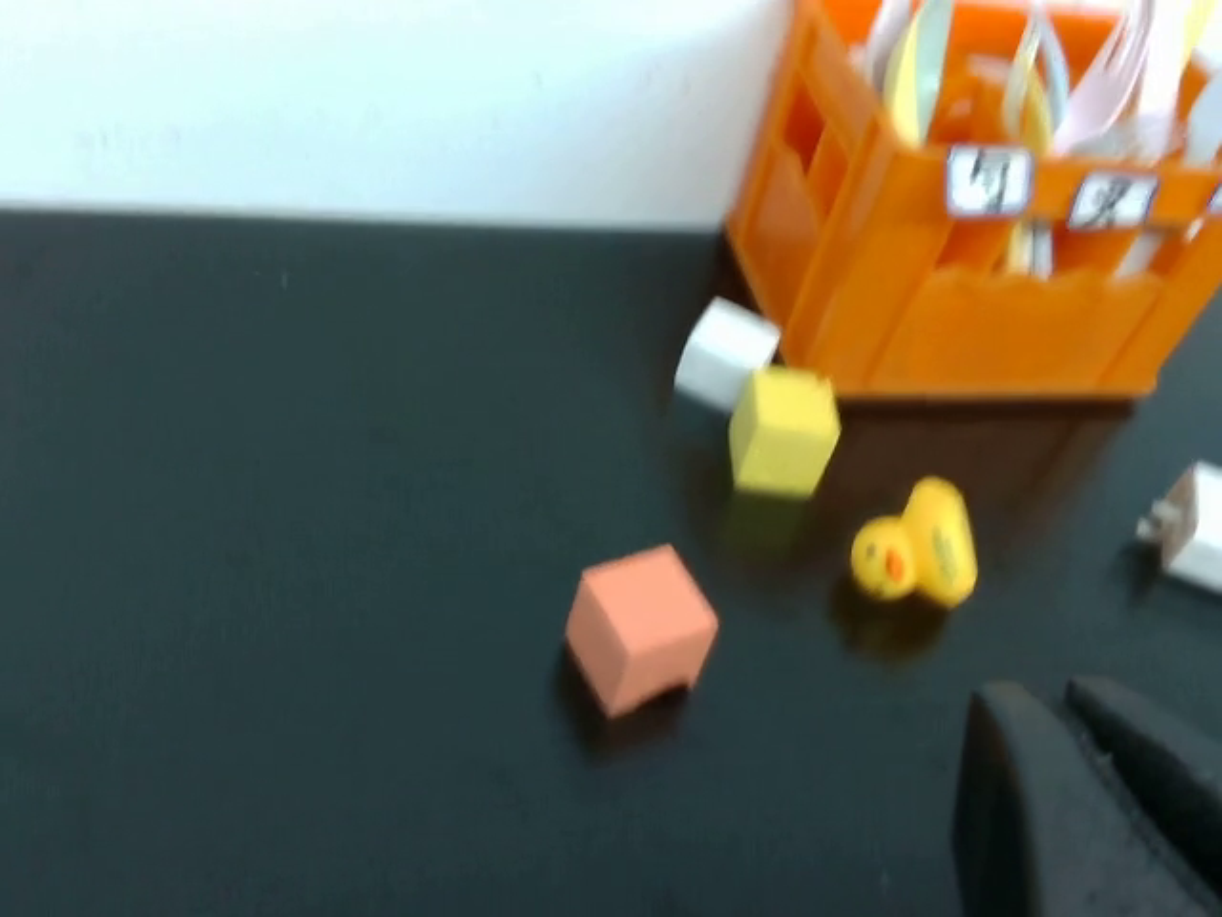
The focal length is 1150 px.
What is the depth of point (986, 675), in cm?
47.6
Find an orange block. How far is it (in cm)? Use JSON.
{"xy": [642, 621], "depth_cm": 40.8}
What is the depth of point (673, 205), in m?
0.65
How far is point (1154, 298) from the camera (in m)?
0.57
